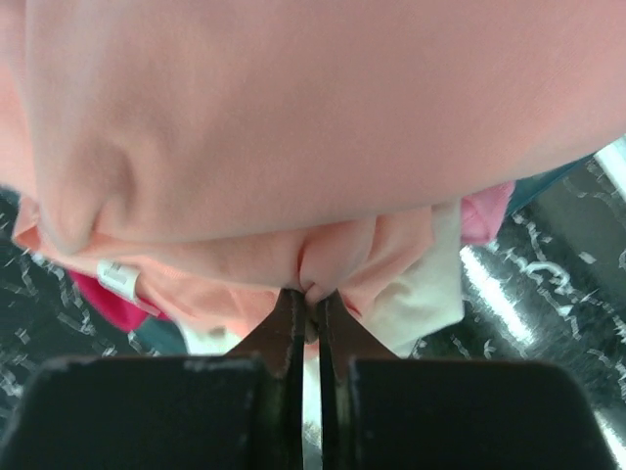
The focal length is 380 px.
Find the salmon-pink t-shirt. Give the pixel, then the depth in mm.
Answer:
(294, 128), 92 mm

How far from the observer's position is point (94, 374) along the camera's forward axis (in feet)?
0.110

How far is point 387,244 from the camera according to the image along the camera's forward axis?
0.137 metres

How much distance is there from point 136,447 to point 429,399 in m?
0.024

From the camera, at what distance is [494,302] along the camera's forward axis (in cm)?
27.3

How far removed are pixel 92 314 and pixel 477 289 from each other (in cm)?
34.5

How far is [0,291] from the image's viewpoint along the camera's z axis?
0.385m

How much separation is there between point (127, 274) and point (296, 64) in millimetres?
130

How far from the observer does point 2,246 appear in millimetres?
367

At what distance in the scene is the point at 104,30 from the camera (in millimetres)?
85

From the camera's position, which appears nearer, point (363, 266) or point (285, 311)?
point (285, 311)

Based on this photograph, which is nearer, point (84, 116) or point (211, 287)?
point (84, 116)

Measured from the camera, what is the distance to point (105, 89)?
87mm

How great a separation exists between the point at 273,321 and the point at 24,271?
38.2cm

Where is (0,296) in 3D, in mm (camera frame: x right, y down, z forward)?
(-323, 58, 387)

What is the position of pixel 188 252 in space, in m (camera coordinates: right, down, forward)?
(-0.041, 0.004, 0.122)

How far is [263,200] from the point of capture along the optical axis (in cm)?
9.8

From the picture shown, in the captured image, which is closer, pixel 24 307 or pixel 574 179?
pixel 574 179
